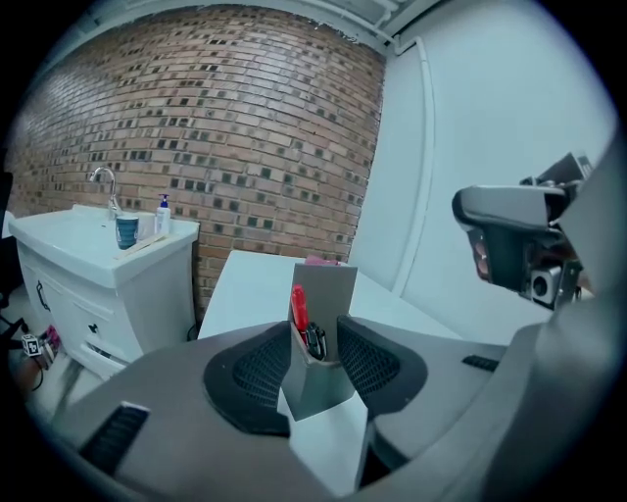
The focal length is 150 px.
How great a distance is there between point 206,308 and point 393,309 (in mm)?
913

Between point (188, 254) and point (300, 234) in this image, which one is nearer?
point (188, 254)

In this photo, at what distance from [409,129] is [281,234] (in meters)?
0.85

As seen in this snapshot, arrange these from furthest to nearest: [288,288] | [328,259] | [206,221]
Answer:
[328,259] → [206,221] → [288,288]

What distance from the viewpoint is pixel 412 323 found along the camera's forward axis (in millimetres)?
351

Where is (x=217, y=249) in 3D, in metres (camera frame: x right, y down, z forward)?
(-0.480, -0.003, 0.646)

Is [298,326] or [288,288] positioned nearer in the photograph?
[298,326]

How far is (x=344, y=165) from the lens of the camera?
750mm

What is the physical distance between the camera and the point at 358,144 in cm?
74.0

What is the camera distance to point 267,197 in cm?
67.0

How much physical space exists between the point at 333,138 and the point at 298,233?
0.56m

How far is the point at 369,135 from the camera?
74.5 centimetres

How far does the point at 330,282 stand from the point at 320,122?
0.87 m

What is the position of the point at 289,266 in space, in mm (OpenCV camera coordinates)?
(-103, 65, 585)

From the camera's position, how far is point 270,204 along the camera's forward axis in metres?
0.68

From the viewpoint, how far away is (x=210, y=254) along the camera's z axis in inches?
25.16

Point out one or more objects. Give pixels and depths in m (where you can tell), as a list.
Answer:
- red pen [298, 306]: 0.131 m
- holder [323, 333]

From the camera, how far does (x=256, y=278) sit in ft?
1.37
